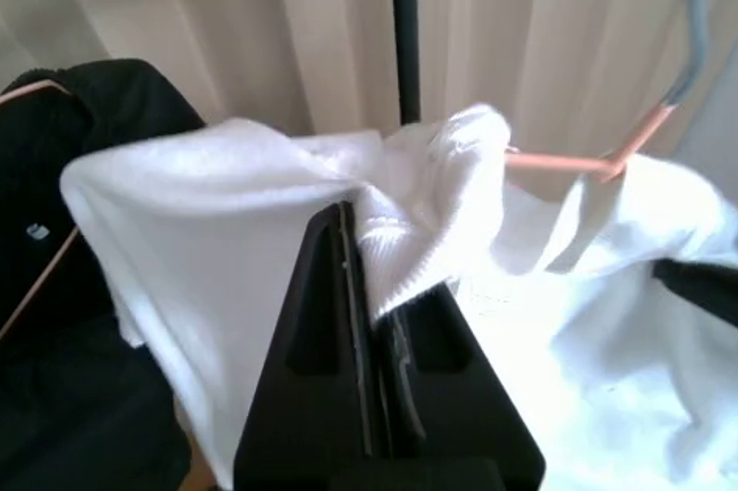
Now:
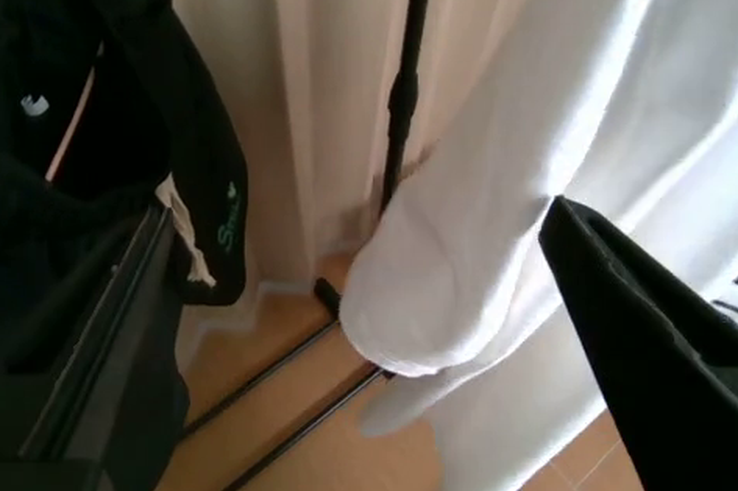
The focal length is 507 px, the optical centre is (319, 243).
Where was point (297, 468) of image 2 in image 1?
out of view
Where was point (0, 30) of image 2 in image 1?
[2, 184]
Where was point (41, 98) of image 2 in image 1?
[42, 227]
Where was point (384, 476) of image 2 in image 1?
out of view
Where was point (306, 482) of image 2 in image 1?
out of view
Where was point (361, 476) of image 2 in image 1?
out of view
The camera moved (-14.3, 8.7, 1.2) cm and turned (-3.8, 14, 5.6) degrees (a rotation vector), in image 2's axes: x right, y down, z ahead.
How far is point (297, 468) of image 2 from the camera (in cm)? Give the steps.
In image 1: out of view, so can't triangulate
Estimated depth ~ 113.6 cm
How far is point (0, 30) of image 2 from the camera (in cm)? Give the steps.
In image 1: (2, 184)
Lens distortion: small
Without the rotation = (2, 184) rotated by (3.8, -14, -5.6) degrees = (-218, 178)
Shift in x = -218 - 0 = -218 px
Pixels from centre = -218 - 319 = -537 px
Depth = (focal length * move right - pixels from centre * move ahead) / shift = (507 * (-14.3) - (-537) * 1.2) / (-218) = (-7250.1 - (-644.4)) / (-218) = -6605.7 / (-218) = 30.3 cm
